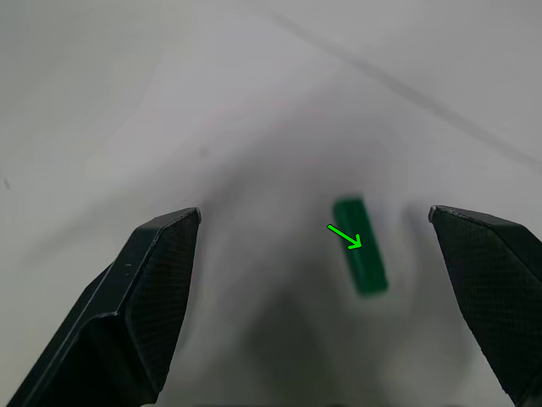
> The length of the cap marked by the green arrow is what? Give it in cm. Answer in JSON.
{"answer_cm": 3.5}
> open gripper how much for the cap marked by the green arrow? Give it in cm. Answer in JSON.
{"answer_cm": 1.2}
